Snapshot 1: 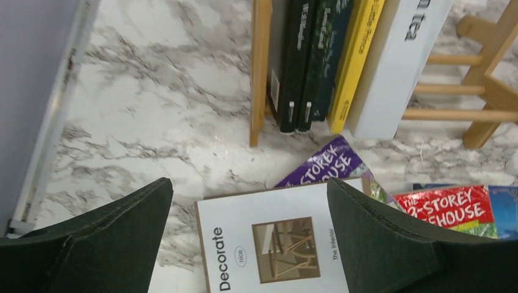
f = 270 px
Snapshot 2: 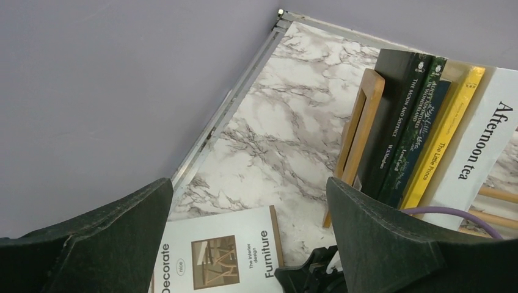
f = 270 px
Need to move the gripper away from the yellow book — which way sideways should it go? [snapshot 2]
left
